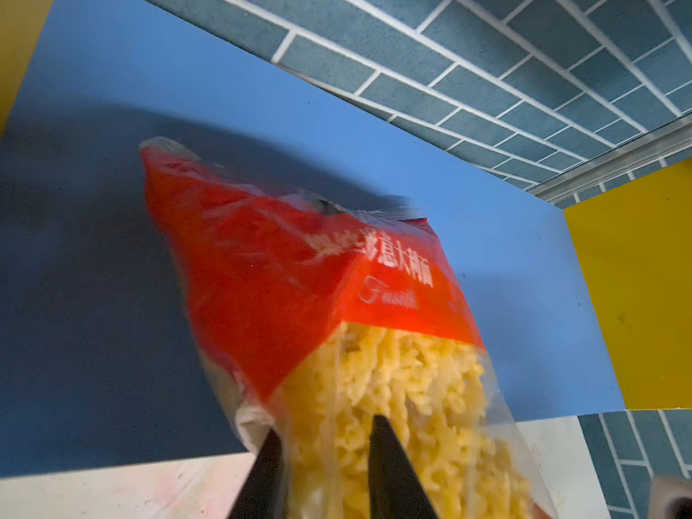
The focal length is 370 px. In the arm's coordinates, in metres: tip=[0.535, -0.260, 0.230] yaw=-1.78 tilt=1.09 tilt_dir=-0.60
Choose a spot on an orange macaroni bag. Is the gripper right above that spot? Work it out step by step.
Orange macaroni bag: pixel (300, 294)
Going straight down, the gripper lands at: (325, 435)
Gap right in the picture: about -0.009 m
Gap up in the picture: about 0.033 m
Picture right, in the arm's axes = (cos(yaw), sin(yaw)) = (cos(-1.78), sin(-1.78)) = (-0.208, -0.978)
Picture up, in the arm's axes = (-sin(yaw), cos(yaw)) = (0.978, -0.208)
Move = gap right * picture right + gap up * picture up = -0.009 * (-0.208, -0.978) + 0.033 * (0.978, -0.208) = (0.034, 0.002) m
Goal = tip + move = (0.535, -0.260) + (0.034, 0.002) = (0.569, -0.258) m
Length of the move = sqrt(0.034^2 + 0.002^2) = 0.034 m
Lined up (within 0.02 m)? 0.034 >= 0.02, so no
